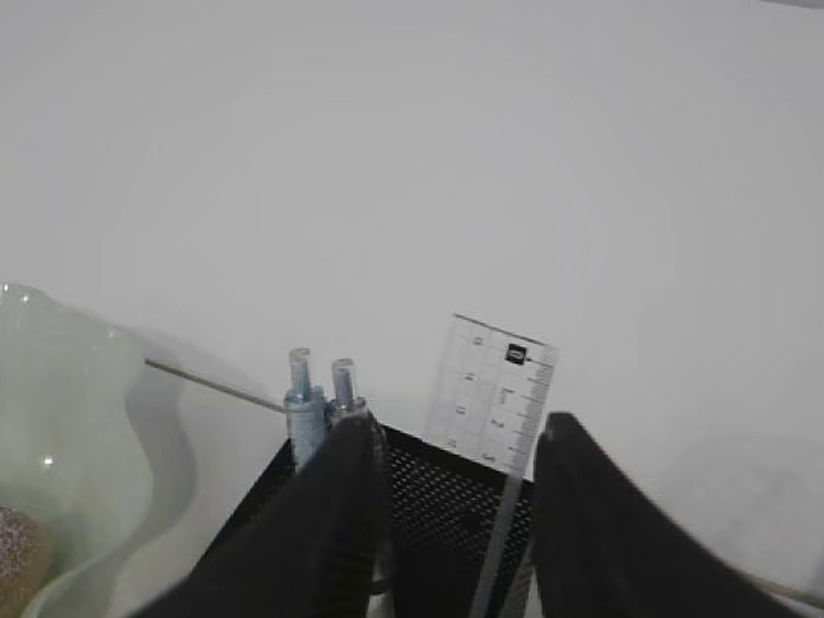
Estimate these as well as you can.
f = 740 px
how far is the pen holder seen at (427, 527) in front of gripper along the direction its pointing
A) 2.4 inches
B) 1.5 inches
A
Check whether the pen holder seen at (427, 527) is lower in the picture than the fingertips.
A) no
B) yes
B
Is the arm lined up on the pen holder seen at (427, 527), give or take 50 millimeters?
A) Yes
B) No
B
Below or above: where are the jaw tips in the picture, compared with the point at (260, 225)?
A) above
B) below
B
